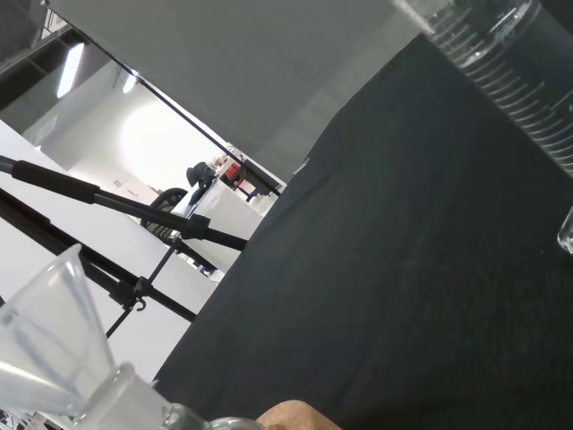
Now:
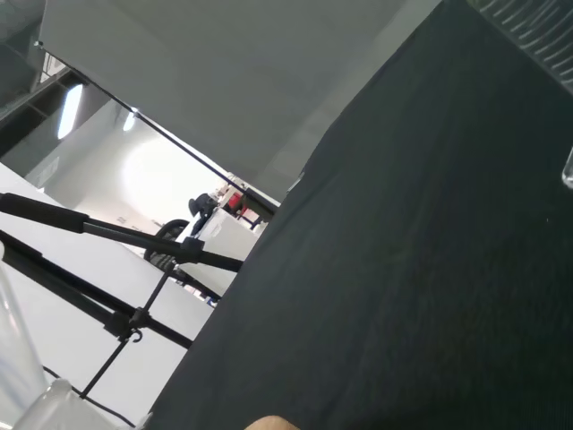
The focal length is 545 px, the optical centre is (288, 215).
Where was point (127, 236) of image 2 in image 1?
[136, 209]
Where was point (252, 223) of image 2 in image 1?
[249, 195]
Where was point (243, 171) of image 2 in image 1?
[243, 145]
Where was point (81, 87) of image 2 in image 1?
[82, 46]
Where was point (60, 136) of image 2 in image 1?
[59, 95]
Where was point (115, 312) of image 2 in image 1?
[120, 281]
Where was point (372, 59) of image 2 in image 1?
[381, 42]
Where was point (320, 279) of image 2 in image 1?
[328, 271]
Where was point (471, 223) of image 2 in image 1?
[474, 242]
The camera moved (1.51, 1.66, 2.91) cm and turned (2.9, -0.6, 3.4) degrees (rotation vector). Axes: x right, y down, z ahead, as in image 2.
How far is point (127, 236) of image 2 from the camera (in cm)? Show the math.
Match in image 1: (136, 209)
Lens distortion: small
With the camera's turn undone = (136, 209) rotated by (-2.9, 0.6, -3.4) degrees = (143, 245)
Shift in x = 143 - 127 = 16 px
Pixels from centre = 143 - 288 = -145 px
Depth = (focal length * move right - pixels from centre * move ahead) / shift = (545 * 1.51 - (-145) * 2.91) / 16 = (822.95 - (-421.95)) / 16 = 1244.9 / 16 = 77.8 cm
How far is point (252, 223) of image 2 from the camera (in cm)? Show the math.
Match in image 1: (249, 195)
Lens distortion: small
With the camera's turn undone = (249, 195) rotated by (-2.9, 0.6, -3.4) degrees = (254, 225)
Shift in x = 254 - 252 = 2 px, too small to triangulate
Depth by eye: about 645.9 cm
